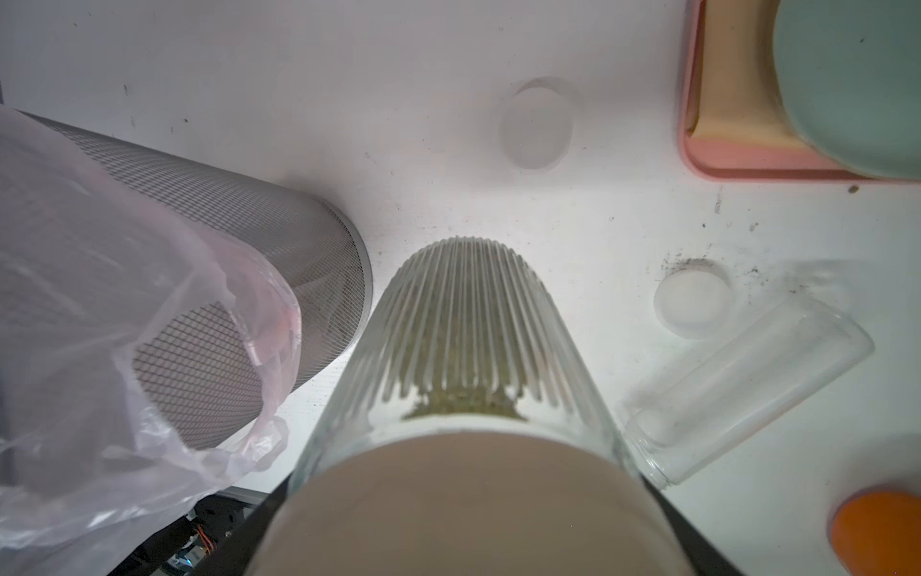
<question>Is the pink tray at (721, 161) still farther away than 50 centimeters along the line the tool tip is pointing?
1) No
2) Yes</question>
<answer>1</answer>
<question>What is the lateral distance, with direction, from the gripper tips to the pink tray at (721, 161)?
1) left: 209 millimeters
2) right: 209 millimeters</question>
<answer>2</answer>
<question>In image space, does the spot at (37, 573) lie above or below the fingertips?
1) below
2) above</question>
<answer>1</answer>
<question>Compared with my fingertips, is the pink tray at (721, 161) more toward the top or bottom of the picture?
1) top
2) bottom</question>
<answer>1</answer>
